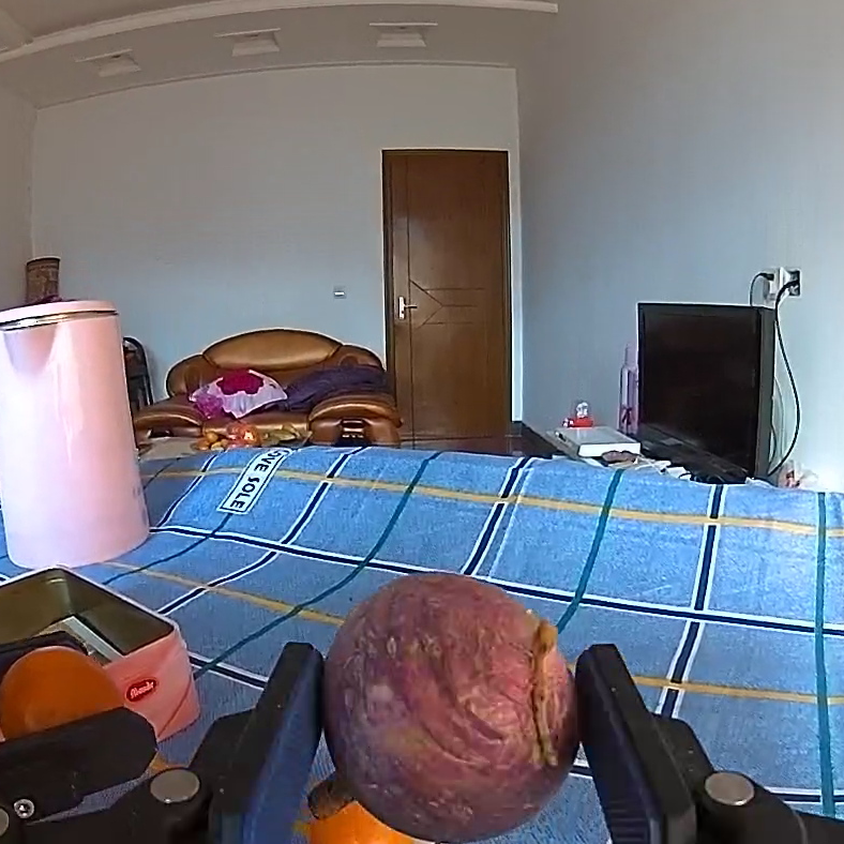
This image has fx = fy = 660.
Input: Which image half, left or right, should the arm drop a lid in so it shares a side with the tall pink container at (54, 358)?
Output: Left.
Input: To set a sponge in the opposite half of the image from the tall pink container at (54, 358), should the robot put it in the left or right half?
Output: Right.
